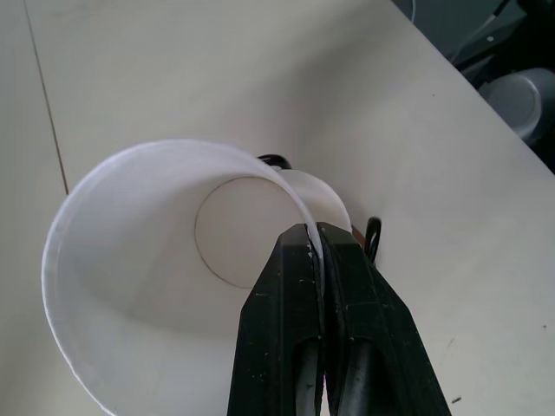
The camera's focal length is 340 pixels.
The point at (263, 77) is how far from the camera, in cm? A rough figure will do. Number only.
34
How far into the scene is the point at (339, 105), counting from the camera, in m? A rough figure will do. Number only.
0.32
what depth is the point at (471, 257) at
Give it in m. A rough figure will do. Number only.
0.25
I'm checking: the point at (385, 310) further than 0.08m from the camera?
no
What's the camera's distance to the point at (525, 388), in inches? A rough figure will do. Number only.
9
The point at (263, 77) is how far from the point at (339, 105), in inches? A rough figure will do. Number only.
3
